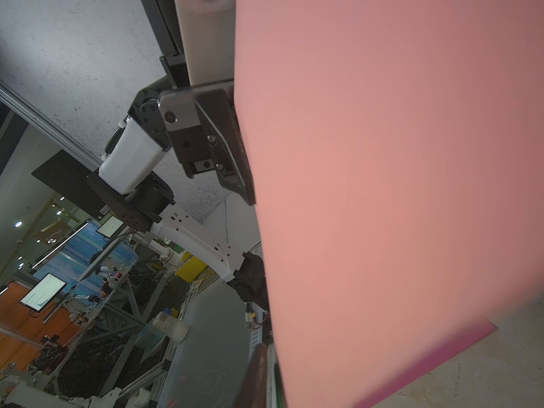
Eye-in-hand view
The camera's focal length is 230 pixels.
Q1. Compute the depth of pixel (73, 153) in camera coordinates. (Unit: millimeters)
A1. 703 millimeters

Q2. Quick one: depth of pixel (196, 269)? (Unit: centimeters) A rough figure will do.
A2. 105 centimeters

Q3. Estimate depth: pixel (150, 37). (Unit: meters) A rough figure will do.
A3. 0.59 meters

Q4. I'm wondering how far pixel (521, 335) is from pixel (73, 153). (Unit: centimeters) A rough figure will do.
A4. 102 centimeters

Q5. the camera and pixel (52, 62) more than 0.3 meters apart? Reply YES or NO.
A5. YES

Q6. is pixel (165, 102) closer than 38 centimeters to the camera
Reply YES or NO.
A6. YES

